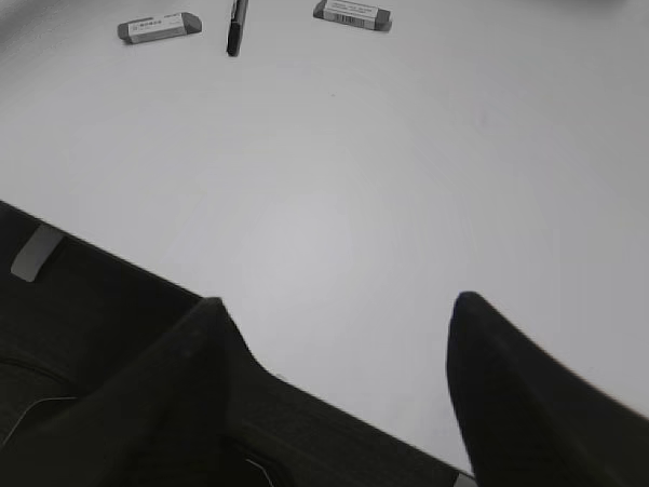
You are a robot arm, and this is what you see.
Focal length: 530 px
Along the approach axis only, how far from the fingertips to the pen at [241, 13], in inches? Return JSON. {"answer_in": 14.9}
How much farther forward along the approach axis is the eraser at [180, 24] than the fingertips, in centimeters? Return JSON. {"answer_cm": 36.5}
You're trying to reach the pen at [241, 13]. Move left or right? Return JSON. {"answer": "left"}
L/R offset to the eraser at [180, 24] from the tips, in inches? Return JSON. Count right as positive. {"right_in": -4.9}
